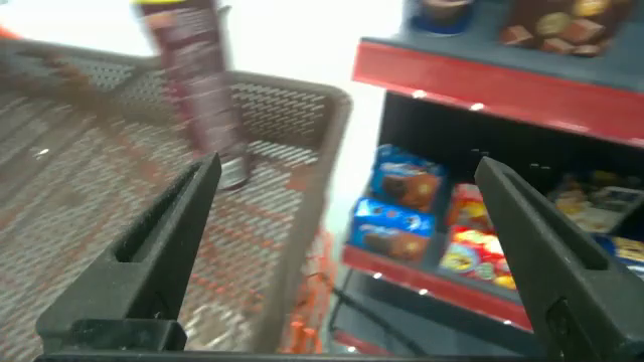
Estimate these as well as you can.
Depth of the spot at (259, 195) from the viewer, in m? roughly 0.367 m
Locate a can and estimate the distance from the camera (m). (196, 91), 0.249 m
